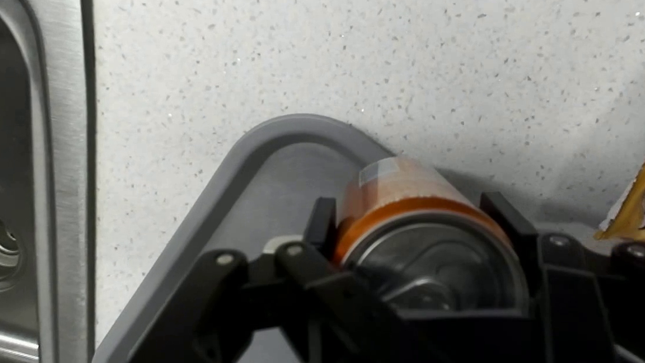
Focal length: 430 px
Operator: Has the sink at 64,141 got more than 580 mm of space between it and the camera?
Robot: No.
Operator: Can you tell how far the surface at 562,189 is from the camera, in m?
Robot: 0.248 m.
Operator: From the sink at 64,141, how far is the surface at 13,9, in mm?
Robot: 81 mm.
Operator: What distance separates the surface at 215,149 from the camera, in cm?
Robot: 26.9 cm.
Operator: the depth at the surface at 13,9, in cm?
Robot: 25.5 cm.
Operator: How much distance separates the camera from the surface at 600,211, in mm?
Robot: 249 mm.
